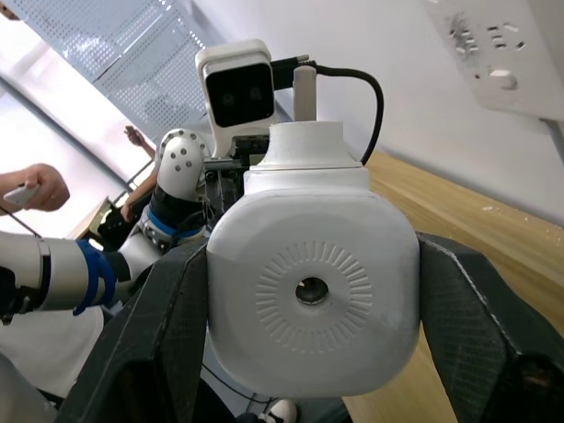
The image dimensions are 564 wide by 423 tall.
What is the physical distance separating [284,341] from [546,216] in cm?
42.7

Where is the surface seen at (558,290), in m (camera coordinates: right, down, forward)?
(0.265, 0.075, 0.341)

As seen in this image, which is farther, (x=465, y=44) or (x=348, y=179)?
(x=465, y=44)

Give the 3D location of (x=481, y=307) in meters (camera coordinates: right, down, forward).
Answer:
(0.036, 0.017, 0.065)

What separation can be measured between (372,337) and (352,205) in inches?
1.39

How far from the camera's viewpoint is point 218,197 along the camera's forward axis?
21.9 cm

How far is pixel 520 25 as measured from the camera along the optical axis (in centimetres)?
19.4

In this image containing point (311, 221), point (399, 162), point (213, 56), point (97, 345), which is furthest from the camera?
point (399, 162)

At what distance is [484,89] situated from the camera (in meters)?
0.267

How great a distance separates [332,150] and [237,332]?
0.183ft

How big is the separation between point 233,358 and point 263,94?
6.88 inches

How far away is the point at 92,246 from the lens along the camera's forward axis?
37.0 centimetres

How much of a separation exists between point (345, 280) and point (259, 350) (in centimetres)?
3.0

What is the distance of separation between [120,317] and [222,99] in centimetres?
18.2

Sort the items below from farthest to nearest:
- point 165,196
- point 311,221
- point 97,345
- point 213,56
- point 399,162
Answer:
point 399,162 → point 165,196 → point 213,56 → point 311,221 → point 97,345

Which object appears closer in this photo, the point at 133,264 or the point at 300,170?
the point at 300,170

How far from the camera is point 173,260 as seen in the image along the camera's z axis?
8.5cm

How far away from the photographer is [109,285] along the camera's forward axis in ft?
1.165

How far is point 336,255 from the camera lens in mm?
92

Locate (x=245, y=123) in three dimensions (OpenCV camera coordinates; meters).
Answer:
(-0.024, -0.058, 0.236)

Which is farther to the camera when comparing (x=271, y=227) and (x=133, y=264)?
(x=133, y=264)

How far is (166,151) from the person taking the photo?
0.330 metres

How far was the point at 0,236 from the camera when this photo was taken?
0.306 metres
